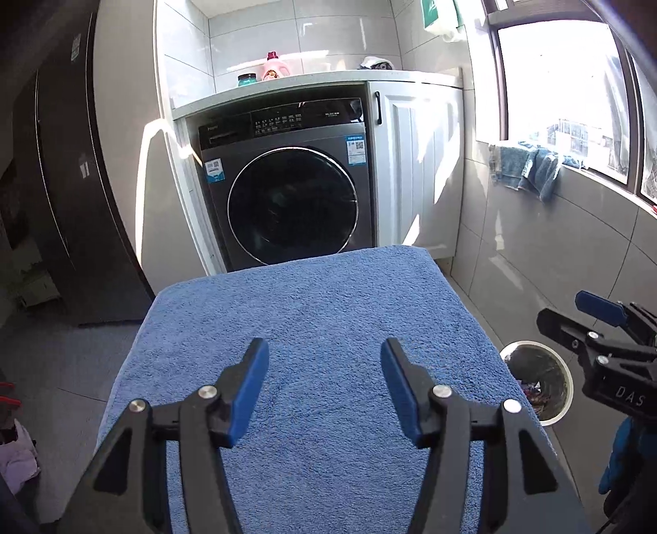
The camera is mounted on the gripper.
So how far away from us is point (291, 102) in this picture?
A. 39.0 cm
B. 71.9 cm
B
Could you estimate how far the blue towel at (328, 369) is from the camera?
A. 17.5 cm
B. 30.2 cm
B
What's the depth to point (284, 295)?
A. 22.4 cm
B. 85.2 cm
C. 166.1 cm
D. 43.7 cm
D
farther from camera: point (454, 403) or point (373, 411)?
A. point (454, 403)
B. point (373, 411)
B
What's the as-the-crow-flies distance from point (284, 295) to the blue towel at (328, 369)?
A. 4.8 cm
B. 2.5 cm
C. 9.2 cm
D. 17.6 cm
D
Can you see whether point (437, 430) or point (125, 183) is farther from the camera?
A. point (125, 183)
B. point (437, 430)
A
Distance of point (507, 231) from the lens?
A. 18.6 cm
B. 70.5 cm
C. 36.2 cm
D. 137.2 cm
B
